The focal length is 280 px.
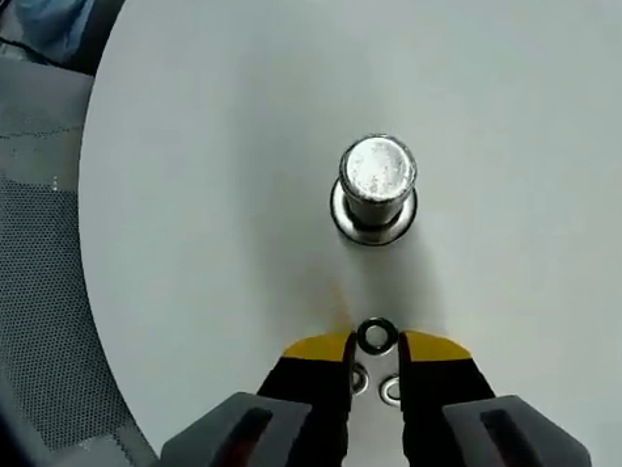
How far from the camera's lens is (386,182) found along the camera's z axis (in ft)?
0.203

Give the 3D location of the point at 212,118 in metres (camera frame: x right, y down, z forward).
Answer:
(-0.061, -0.065, 0.147)

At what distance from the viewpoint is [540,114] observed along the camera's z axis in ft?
0.353

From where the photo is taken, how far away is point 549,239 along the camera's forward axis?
0.344 ft

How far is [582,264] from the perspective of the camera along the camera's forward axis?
3.88 inches

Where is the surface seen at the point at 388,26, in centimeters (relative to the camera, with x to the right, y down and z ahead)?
(4.1, -12.6, 12.9)

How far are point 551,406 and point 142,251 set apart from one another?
0.272m

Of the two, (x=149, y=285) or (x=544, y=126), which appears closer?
(x=544, y=126)

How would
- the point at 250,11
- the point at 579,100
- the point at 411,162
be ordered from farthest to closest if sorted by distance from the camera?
the point at 250,11 > the point at 579,100 > the point at 411,162

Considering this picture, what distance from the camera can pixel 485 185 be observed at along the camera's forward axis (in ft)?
0.375

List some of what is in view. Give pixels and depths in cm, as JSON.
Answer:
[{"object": "washer", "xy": [375, 336], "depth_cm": 12.1}, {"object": "threaded stud", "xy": [375, 189], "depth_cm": 6.3}, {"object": "white table", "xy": [544, 95], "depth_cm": 10.7}]

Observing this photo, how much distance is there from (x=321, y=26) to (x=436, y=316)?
0.586ft

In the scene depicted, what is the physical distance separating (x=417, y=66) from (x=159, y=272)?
190mm

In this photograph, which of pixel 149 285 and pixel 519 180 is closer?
pixel 519 180

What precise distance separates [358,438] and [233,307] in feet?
0.320

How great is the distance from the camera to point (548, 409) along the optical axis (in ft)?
0.316

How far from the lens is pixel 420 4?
126 millimetres

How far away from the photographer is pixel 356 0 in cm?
13.5
